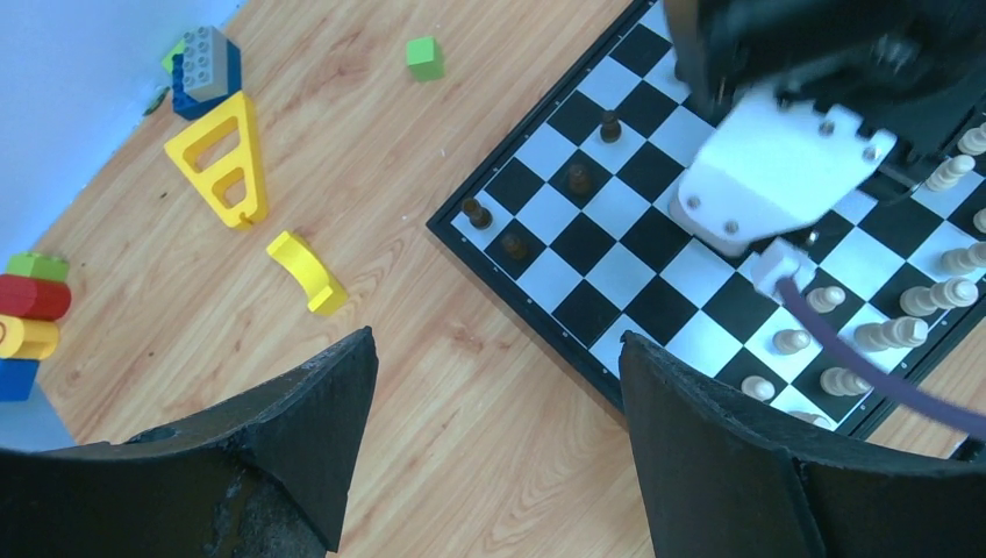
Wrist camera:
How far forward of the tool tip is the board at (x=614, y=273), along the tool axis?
14.9 centimetres
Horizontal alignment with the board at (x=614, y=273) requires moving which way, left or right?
right
